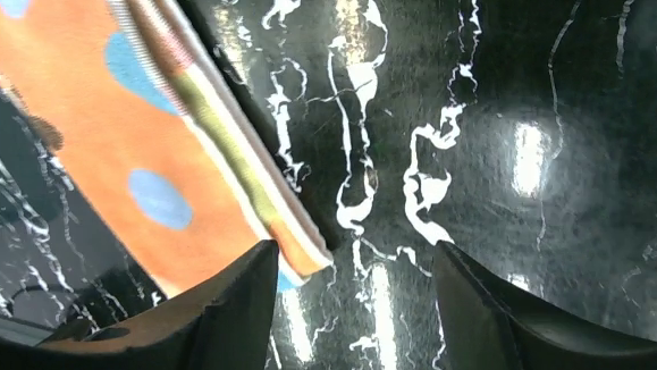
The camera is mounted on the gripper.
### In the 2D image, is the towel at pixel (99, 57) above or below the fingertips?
Above

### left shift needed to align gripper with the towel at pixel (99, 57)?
Yep

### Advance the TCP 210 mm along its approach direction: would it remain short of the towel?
Nope

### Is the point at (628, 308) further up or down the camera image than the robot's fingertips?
Down

